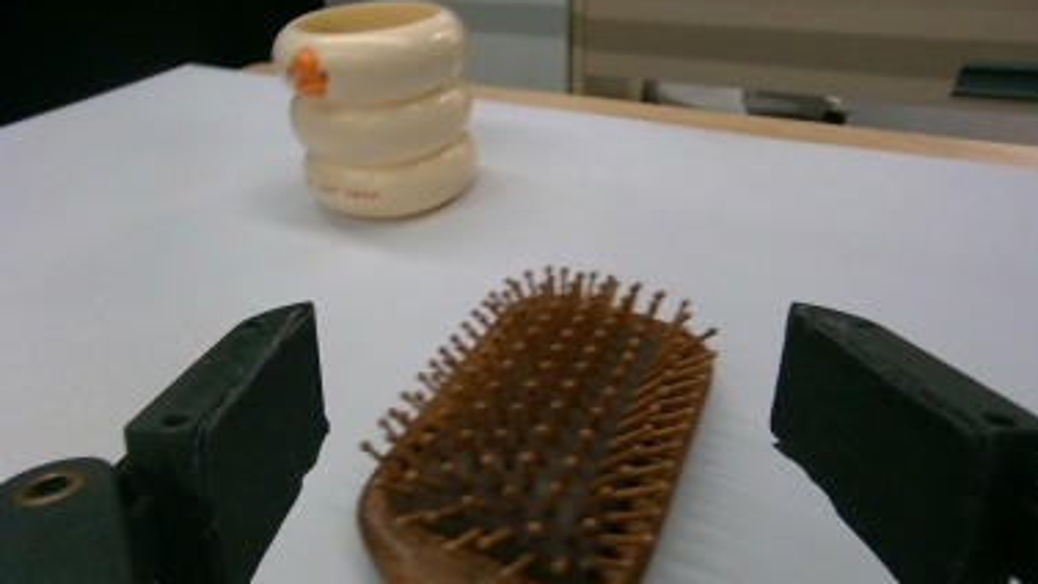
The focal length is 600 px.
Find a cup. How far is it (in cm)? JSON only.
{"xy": [373, 56], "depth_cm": 28.3}
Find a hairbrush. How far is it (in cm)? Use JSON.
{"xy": [513, 502], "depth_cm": 15.6}
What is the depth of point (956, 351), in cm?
22.6
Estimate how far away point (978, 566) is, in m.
0.067
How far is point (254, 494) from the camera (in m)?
0.075
